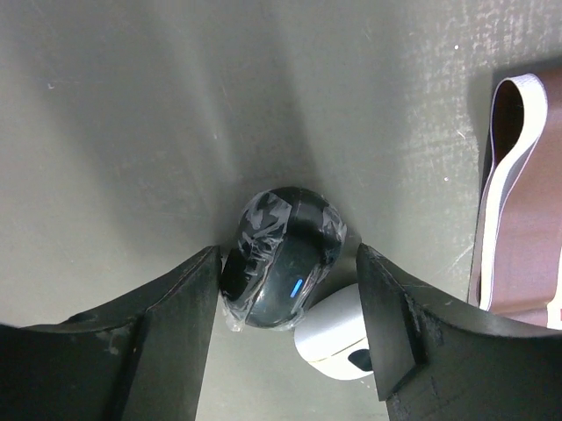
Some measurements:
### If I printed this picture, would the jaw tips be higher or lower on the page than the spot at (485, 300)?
Higher.

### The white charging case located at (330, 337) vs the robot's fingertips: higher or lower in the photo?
Lower.

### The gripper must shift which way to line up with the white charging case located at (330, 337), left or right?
Right.

